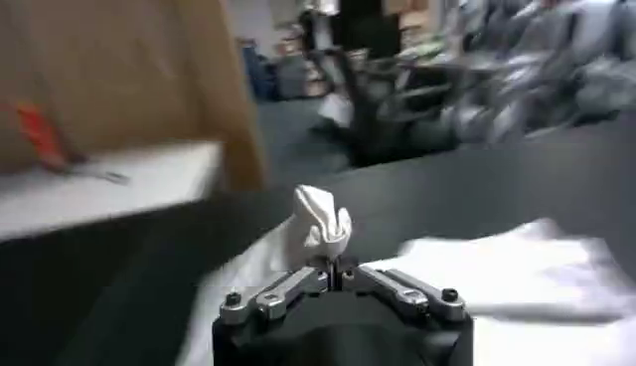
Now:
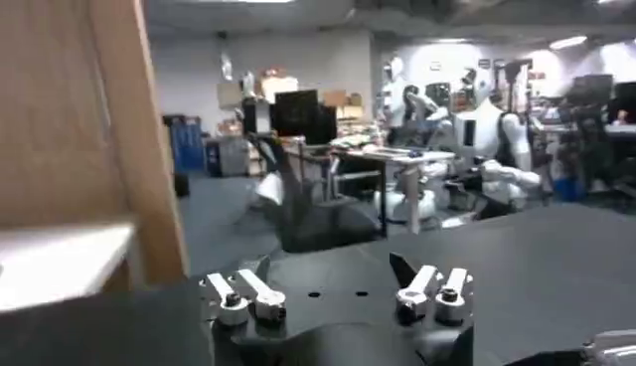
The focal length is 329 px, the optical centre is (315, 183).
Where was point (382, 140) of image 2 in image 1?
[455, 48]
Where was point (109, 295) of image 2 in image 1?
[213, 200]
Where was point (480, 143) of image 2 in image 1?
[583, 42]
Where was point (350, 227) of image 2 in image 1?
[420, 144]
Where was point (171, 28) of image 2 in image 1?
out of view
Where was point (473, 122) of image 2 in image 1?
[576, 16]
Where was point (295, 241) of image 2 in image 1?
[365, 157]
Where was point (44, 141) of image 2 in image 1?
[128, 68]
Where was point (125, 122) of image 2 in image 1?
[197, 42]
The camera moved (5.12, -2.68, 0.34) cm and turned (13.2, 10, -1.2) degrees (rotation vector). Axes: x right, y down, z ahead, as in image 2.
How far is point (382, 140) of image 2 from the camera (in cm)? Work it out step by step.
In image 1: (455, 48)
Lens distortion: small
Without the rotation = (455, 48) rotated by (-13.2, -10, 1.2) degrees = (387, 137)
Parallax in x = 387 − 382 = 5 px, too small to triangulate
Estimated depth ≈ 247.7 cm
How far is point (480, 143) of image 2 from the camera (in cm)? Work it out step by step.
In image 1: (583, 42)
Lens distortion: small
Without the rotation = (583, 42) rotated by (-13.2, -10, 1.2) degrees = (488, 139)
Parallax in x = 488 − 480 = 8 px, too small to triangulate
Estimated depth ≈ 201.8 cm
